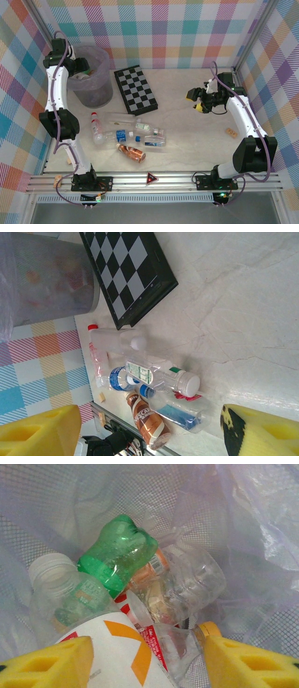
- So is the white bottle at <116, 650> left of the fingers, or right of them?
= left
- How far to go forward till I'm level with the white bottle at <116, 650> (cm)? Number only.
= 1
